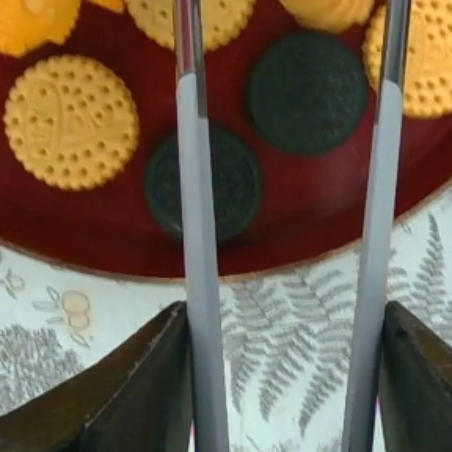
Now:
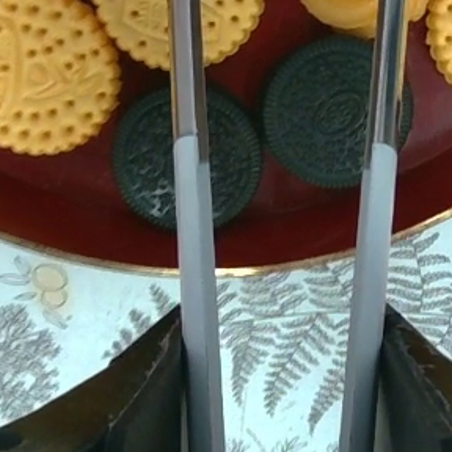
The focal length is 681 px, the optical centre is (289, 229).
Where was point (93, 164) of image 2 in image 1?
[119, 201]
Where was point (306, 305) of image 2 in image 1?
[290, 317]
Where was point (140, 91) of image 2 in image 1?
[156, 136]
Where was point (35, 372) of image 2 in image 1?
hidden
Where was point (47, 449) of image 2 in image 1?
on the gripper
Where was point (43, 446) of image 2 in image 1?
on the gripper
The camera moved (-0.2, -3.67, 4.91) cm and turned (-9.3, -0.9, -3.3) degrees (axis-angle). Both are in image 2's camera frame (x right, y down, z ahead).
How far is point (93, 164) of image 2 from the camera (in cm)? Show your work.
Match in image 1: (119, 201)
Lens distortion: small
With the camera's turn undone = (119, 201) rotated by (9.3, 0.9, 3.3) degrees = (132, 79)
Disparity in y = 79 − 164 = -85 px
Pixels from centre = 79 − 229 = -150 px
Depth = (focal length × move down − pixels from centre × move ahead) ÷ disparity = (681 × (-3.67) − (-150) × 4.91) ÷ (-85) = (-2499.27 − (-736.5)) ÷ (-85) = -1762.77 ÷ (-85) = 20.7 cm
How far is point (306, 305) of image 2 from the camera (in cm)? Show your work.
Match in image 1: (290, 317)
Lens distortion: small
With the camera's turn undone = (290, 317) rotated by (9.3, 0.9, 3.3) degrees = (299, 206)
Disparity in y = 206 − 305 = -99 px
Pixels from centre = 206 − 229 = -23 px
Depth = (focal length × move down − pixels from centre × move ahead) ÷ disparity = (681 × (-3.67) − (-23) × 4.91) ÷ (-99) = (-2499.27 − (-112.93)) ÷ (-99) = -2386.34 ÷ (-99) = 24.1 cm
